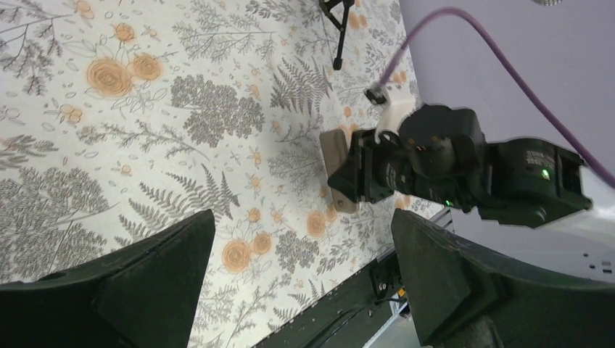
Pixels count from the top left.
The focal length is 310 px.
- Which sits closer to the camera, the spot at 402,258 or the spot at 400,137, in this frame?
= spot at 402,258
- Is the spot at 368,77 in front of the spot at 431,254, as seen from the camera? Reply YES or NO.
= NO.
- the camera and the spot at 451,302 less than 70 mm apart? Reply YES or NO.
= NO.
- Give me the range from the camera to the spot at 278,302. (Unit: millimeters) Digits only.
= 419
- Find the distance between the spot at 17,160 and the spot at 431,254. (Unit: millimeters) Digits only.
= 321
- What distance is the spot at 17,160 from the camera at (millimeters)? Digits only.
= 254
